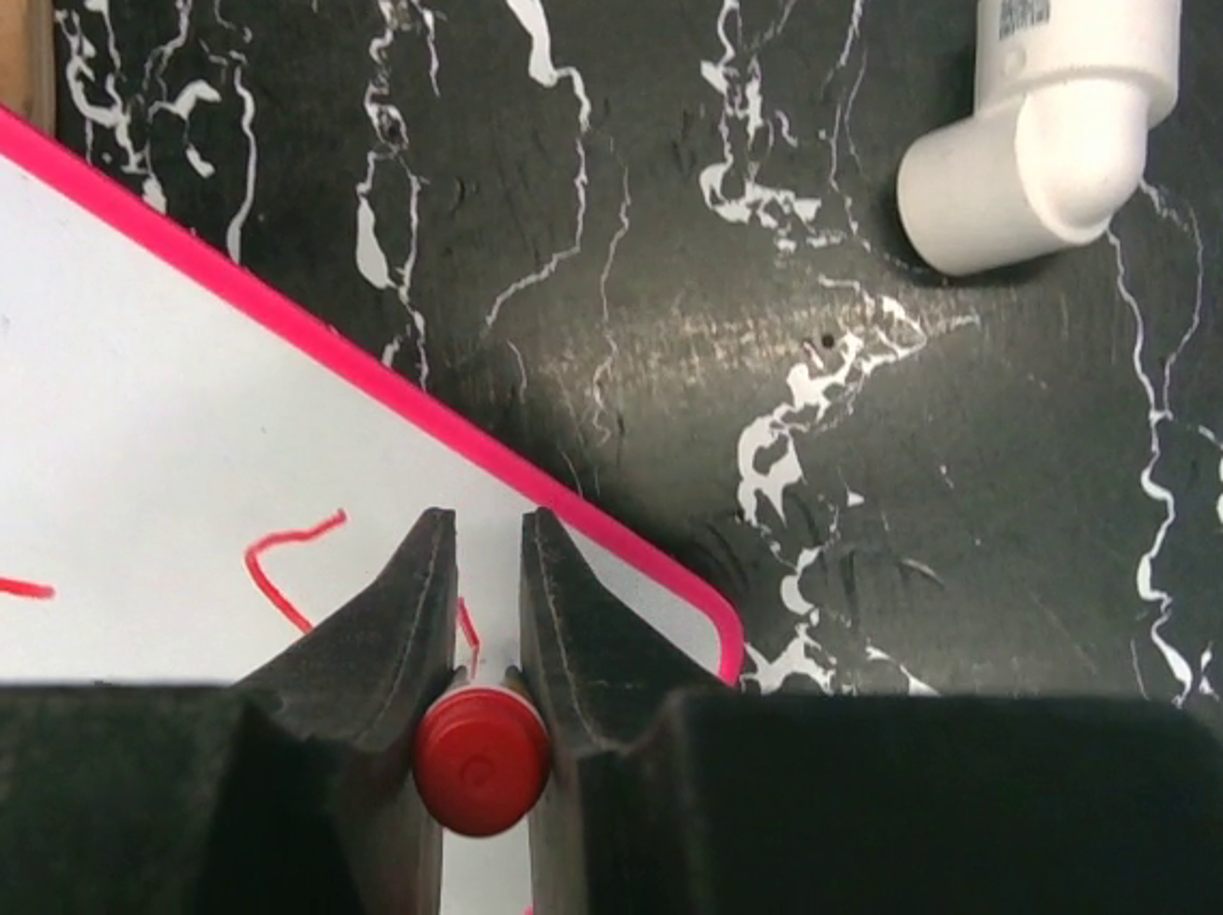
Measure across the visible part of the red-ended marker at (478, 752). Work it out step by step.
Actual size ≈ 1.4 cm
Edge pixels: (448, 691), (514, 824)
Size in pixels = √((514 - 448)² + (824 - 691)²) = 148 px
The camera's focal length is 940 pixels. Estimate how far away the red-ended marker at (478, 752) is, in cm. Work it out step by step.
Depth = focal length × actual size / size in pixels = 940 × 1.4 / 148 = 8.9 cm
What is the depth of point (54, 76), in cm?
29.9
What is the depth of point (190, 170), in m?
0.286
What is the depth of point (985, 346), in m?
0.227
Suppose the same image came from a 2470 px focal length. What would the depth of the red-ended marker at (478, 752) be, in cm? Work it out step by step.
Depth = focal length × actual size / size in pixels = 2470 × 1.4 / 148 = 23.4 cm
